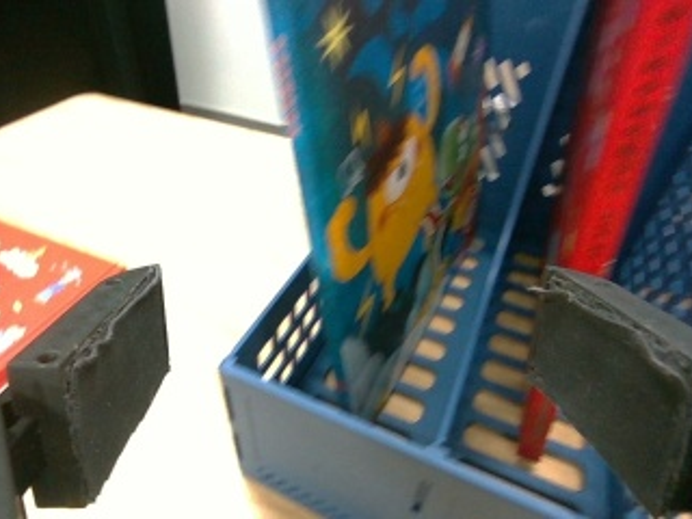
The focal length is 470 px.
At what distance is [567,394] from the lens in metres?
0.09

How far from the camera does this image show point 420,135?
23.0cm

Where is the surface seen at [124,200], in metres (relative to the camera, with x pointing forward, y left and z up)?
(0.418, 0.205, 0.055)

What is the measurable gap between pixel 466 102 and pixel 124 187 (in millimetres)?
321

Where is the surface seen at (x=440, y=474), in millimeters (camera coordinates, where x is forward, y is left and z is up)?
(155, -30, -70)

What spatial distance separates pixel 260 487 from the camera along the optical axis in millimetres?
231

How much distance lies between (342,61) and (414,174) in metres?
0.09

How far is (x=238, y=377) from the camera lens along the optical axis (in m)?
0.17

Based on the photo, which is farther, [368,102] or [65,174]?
[65,174]

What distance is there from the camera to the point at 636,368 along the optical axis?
73 millimetres

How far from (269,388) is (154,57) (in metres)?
1.59

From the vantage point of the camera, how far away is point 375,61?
0.17 m

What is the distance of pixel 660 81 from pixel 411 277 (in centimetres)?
15.1

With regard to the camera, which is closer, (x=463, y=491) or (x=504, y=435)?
(x=463, y=491)

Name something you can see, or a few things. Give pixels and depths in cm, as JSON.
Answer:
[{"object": "blue picture book", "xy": [392, 195], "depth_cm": 21.4}]

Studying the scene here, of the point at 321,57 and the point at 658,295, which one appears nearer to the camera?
the point at 321,57

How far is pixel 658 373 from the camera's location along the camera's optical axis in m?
0.07

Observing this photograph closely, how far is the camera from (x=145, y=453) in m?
0.24
